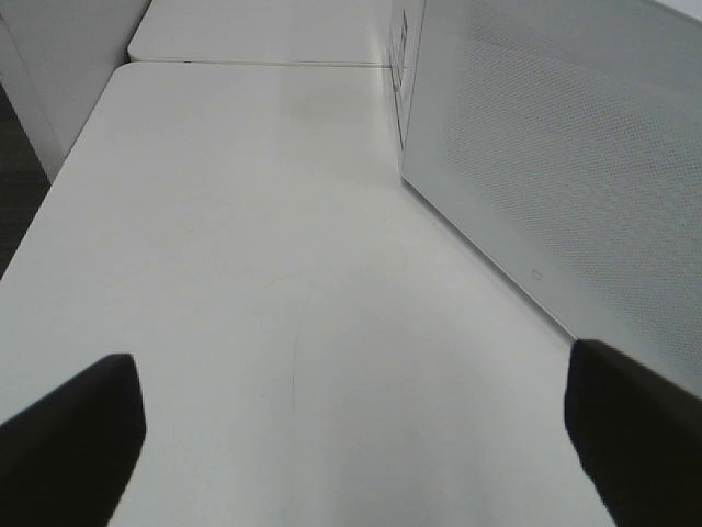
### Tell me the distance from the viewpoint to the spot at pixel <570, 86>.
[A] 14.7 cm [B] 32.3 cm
[B]

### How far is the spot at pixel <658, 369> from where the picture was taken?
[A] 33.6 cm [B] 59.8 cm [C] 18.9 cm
[A]

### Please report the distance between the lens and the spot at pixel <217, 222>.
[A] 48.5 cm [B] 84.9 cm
[A]

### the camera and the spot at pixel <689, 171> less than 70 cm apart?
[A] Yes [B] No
[A]

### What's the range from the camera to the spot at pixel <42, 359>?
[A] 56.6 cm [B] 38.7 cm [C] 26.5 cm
[B]

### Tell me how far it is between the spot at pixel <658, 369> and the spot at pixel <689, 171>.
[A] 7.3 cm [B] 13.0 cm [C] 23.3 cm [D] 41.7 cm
[B]

